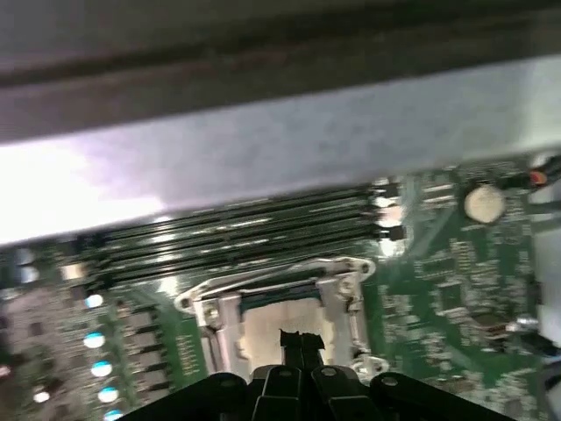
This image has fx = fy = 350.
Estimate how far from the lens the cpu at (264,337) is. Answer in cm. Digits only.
17.6
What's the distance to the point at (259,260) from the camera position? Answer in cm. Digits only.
17.8
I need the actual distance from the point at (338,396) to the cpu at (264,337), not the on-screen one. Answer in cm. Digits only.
8.9
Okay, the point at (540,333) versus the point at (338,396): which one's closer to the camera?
point at (338,396)
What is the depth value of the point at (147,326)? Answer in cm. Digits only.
17.6
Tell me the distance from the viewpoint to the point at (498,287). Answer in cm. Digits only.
19.2
